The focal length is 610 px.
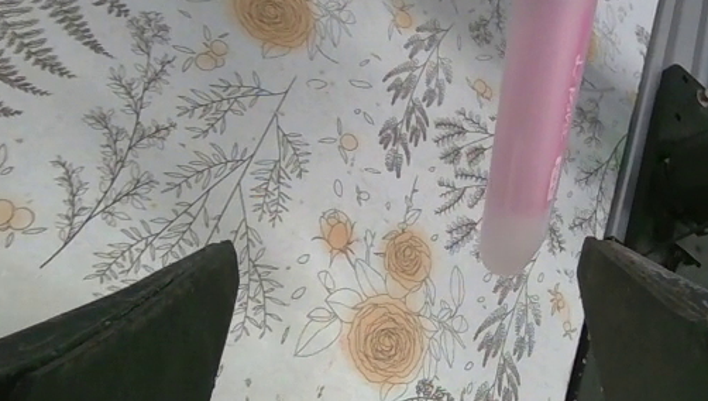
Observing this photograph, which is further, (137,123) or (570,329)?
(570,329)

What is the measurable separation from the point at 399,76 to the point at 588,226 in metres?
0.148

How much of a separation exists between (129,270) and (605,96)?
1.050ft

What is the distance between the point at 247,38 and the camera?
299mm

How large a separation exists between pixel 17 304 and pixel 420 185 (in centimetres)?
18.3

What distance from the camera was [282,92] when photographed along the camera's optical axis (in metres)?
0.298

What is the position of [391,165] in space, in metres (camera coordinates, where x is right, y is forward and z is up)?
(0.020, 0.312, 0.018)

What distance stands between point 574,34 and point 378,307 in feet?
0.627

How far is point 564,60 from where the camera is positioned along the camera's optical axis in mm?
120

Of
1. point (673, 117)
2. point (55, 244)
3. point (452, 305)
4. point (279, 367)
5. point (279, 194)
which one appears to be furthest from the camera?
point (673, 117)

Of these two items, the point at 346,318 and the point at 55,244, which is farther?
the point at 346,318

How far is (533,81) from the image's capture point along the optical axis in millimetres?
124

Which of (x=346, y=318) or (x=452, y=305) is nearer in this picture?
(x=346, y=318)

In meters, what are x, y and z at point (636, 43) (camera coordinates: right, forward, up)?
(0.216, 0.438, 0.120)

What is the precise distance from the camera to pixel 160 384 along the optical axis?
11.1 cm

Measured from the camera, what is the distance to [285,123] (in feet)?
0.965

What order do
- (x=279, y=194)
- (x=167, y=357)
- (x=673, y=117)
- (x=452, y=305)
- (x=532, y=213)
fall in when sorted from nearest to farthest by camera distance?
1. (x=167, y=357)
2. (x=532, y=213)
3. (x=279, y=194)
4. (x=452, y=305)
5. (x=673, y=117)

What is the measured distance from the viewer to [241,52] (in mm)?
296

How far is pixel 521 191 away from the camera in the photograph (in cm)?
13.9

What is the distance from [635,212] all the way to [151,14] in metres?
0.302

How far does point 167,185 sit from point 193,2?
0.303 feet

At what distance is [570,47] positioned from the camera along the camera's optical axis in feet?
0.391

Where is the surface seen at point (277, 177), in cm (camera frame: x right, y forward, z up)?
(-3.4, 28.4, 1.1)
